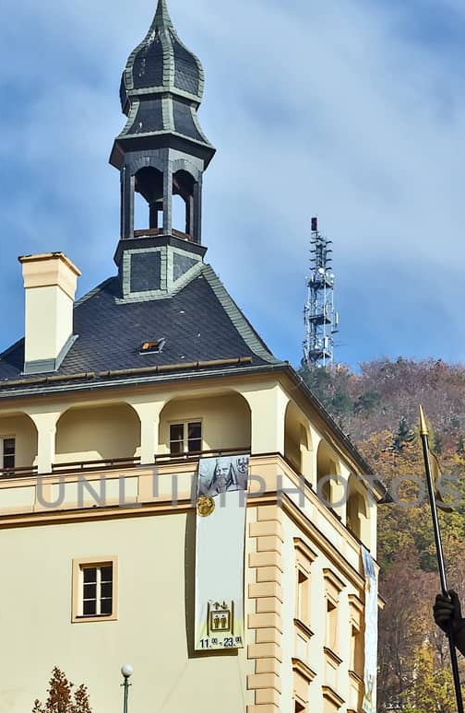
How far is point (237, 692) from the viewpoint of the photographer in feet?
256

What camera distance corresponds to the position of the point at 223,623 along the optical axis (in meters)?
79.0

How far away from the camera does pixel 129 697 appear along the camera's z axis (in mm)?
78456

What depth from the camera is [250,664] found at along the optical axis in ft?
256

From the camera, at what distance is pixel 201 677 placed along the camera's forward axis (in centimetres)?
7866

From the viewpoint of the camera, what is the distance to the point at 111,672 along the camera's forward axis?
261ft
